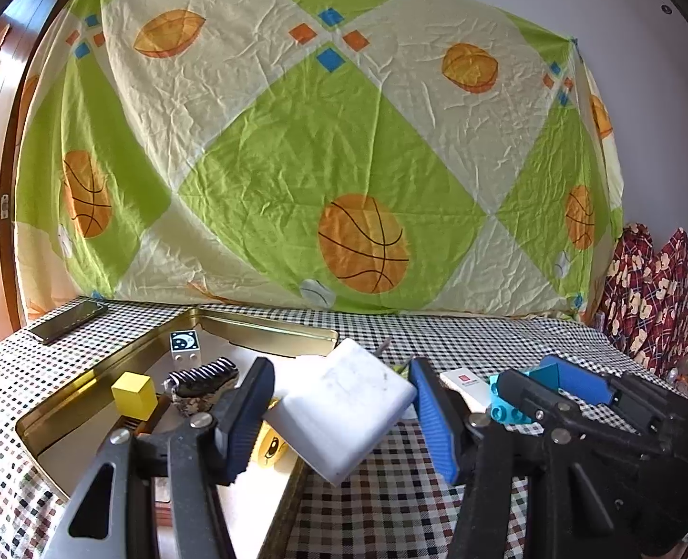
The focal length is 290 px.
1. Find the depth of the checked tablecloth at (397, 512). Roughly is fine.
15cm
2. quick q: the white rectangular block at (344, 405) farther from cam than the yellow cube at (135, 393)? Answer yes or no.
no
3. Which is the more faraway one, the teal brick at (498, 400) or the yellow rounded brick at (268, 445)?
the yellow rounded brick
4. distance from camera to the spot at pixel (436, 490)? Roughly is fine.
17cm
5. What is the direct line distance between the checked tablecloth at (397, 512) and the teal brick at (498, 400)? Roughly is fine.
10cm
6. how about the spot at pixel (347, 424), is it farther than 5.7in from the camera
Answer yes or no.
no
